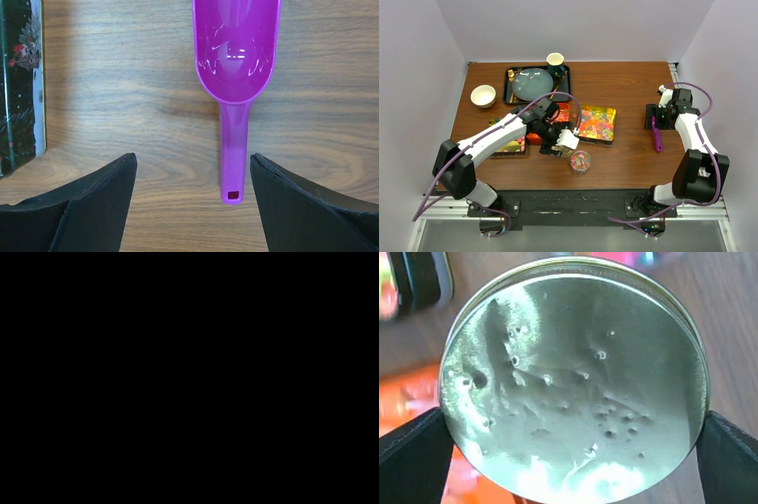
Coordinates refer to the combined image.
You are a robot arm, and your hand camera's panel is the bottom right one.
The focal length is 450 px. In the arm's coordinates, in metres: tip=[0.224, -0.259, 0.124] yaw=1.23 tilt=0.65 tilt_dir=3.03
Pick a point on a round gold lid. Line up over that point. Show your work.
Round gold lid: at (575, 383)
Where the gripper would land: (574, 419)
Offset right in the picture ≈ 0.005 m
Offset up in the picture ≈ 0.019 m
Picture right, in the arm's axes = (cos(yaw), sin(yaw)) = (cos(1.23), sin(1.23)) = (0.334, 0.942)
Picture up, in the arm's axes = (-sin(yaw), cos(yaw)) = (-0.942, 0.334)
Move = offset right × picture right + offset up × picture up = 0.005 × (0.334, 0.942) + 0.019 × (-0.942, 0.334) = (-0.016, 0.011) m
New position = tip + move = (0.224, -0.259) + (-0.016, 0.011) = (0.208, -0.248) m
Distance to move = √((-0.016)² + 0.011²) = 0.019 m
Lined up to begin with (within 0.02 m)? 0.019 < 0.02, so yes
